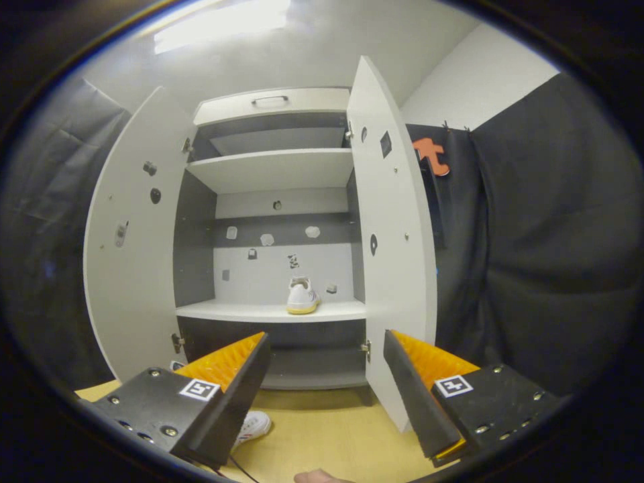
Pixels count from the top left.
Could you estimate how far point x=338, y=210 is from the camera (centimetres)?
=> 77.3
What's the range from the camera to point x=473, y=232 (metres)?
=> 0.875
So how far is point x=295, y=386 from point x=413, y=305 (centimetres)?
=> 40.3
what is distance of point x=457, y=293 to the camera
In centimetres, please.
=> 88.0
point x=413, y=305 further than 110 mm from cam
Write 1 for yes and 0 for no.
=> 1
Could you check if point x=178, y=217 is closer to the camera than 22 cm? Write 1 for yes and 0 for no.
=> 0
